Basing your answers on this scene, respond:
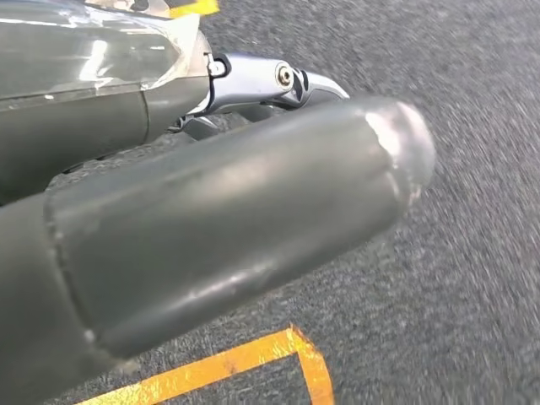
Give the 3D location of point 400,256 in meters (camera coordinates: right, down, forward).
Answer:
(0.243, 0.100, 0.678)

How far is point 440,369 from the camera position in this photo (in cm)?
62.7

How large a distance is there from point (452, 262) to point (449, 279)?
34 millimetres

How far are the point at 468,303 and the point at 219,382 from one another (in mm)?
469

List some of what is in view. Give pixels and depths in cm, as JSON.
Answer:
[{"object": "carpet", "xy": [515, 211], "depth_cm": 74.3}]

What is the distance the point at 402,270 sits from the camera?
0.670 m

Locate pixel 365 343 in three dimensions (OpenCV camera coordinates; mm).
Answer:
(164, 243, 621)

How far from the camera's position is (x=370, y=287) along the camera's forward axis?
65.2 cm

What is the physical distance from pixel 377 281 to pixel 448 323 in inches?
5.87

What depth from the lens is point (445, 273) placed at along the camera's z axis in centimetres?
68.1

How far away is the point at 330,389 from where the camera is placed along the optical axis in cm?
59.0

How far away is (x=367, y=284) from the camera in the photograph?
2.140ft

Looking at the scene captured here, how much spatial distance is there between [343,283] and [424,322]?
16.3cm

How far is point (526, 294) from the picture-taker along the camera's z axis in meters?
0.692

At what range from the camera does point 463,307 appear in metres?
0.666
